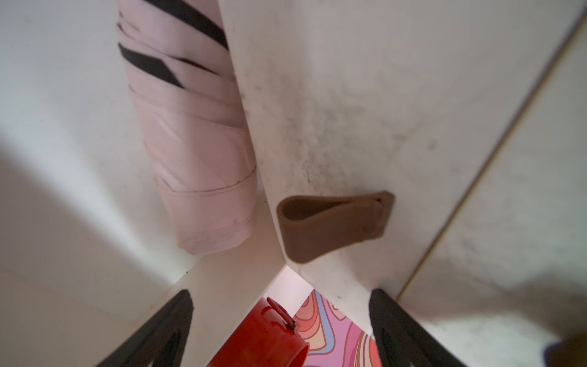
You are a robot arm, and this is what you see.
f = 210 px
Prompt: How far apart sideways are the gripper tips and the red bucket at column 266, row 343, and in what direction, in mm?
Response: 15 mm to the left

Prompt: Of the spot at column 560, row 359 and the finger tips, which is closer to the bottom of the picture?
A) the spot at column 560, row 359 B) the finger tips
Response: A) the spot at column 560, row 359

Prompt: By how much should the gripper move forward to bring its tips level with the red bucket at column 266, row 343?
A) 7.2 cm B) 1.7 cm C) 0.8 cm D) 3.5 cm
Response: D) 3.5 cm

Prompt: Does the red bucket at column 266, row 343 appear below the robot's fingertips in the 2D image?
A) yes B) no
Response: A) yes

